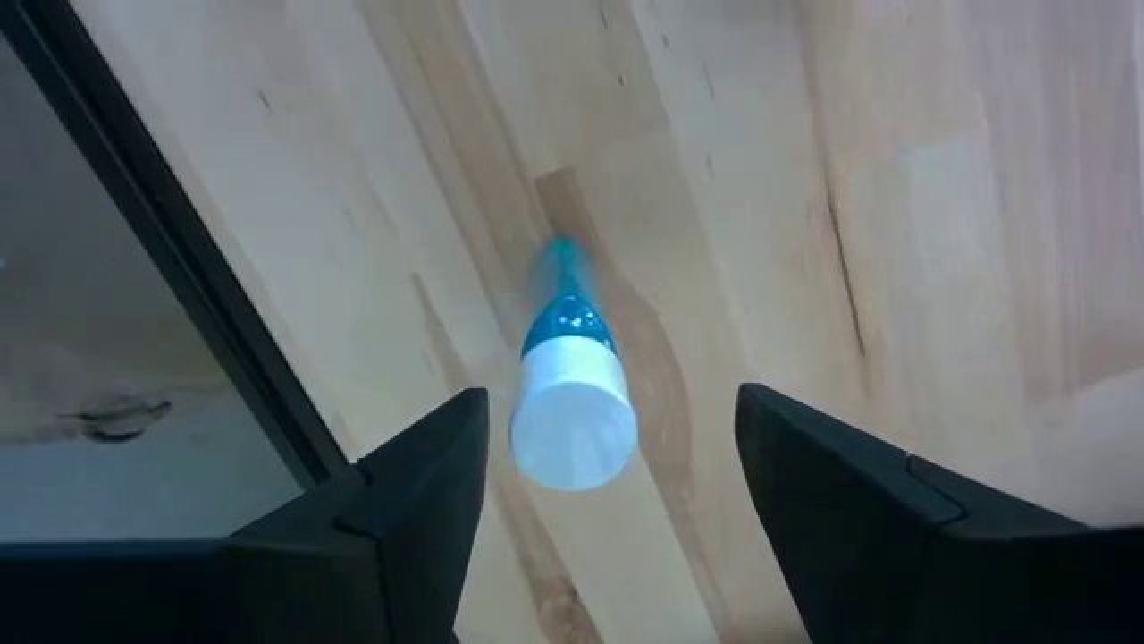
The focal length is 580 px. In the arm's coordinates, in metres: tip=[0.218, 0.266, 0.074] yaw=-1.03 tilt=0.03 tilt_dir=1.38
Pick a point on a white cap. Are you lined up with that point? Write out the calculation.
White cap: at (574, 417)
Going straight down, the gripper lands at: (625, 415)
Offset right in the picture ≈ -0.010 m
Offset up in the picture ≈ 0.003 m
Picture right, in the arm's axes = (cos(yaw), sin(yaw)) = (cos(-1.03), sin(-1.03)) = (0.515, -0.857)
Picture up, in the arm's axes = (-sin(yaw), cos(yaw)) = (0.857, 0.515)
Move = offset right × picture right + offset up × picture up = -0.010 × (0.515, -0.857) + 0.003 × (0.857, 0.515) = (-0.003, 0.010) m
Target = tip + move = (0.218, 0.266) + (-0.003, 0.010) = (0.215, 0.276) m
Length of the move = √((-0.003)² + 0.010²) = 0.010 m
Lined up (within 0.02 m)? 0.010 < 0.02, so yes
